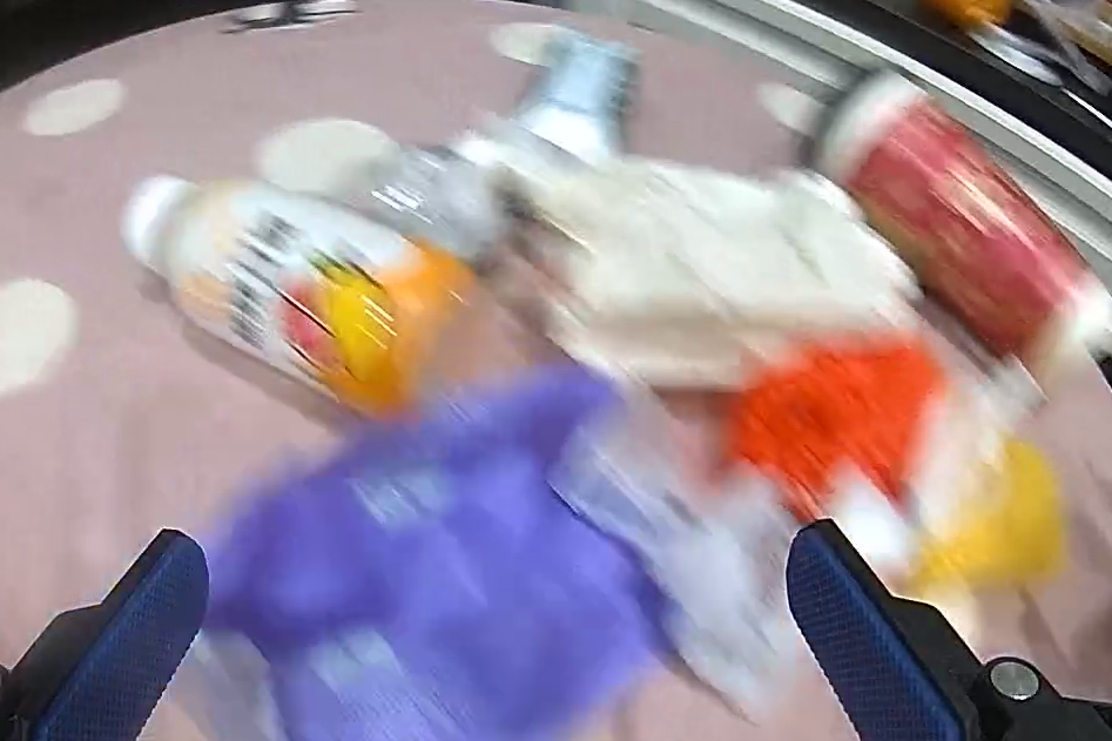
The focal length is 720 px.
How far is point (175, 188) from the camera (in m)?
0.264
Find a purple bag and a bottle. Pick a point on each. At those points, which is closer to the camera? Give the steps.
Purple bag: at (413, 617), depth: about 18.8 cm
Bottle: at (303, 283), depth: about 22.4 cm
Comparison: 18.8 < 22.4
Closer to the camera: purple bag
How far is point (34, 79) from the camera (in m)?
0.424
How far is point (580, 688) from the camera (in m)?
0.195
